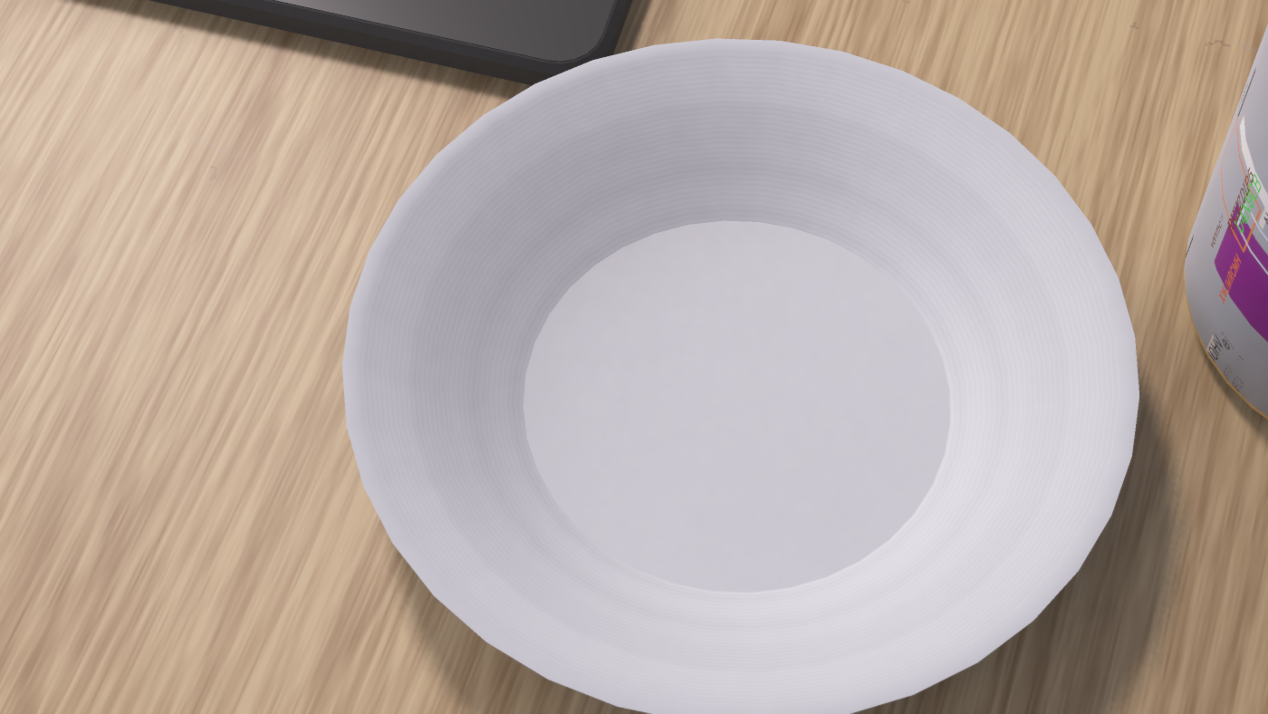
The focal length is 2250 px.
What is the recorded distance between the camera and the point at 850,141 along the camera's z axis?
0.429 meters

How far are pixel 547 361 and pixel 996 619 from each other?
0.098 metres

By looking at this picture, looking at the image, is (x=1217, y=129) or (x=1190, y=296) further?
(x=1217, y=129)

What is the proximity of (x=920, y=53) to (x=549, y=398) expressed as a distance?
11.1 cm

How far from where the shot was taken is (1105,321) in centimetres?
40.1

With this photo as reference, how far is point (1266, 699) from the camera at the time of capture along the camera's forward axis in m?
0.385

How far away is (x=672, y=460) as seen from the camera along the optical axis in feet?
1.329

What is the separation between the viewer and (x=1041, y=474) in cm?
39.2

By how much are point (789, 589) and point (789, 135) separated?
9.2 centimetres

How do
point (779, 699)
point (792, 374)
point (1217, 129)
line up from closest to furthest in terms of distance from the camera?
point (779, 699) → point (792, 374) → point (1217, 129)

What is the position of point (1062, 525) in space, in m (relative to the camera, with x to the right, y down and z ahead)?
(0.073, 0.029, 0.382)

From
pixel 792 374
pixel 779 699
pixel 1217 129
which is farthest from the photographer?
pixel 1217 129

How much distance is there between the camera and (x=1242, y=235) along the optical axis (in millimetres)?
387

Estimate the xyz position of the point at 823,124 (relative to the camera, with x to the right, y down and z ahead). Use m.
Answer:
(0.036, -0.044, 0.430)

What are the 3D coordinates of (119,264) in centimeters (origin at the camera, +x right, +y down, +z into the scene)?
(-9.9, -1.8, 43.2)

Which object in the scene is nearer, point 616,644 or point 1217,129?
point 616,644

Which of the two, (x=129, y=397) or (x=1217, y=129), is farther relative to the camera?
(x=1217, y=129)

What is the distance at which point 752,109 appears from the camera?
1.416 feet

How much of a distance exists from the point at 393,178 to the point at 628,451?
7.8 cm

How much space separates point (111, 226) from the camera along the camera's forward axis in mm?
437

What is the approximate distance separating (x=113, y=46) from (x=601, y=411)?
0.438 feet

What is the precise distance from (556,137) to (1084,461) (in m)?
0.117

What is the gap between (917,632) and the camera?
375mm
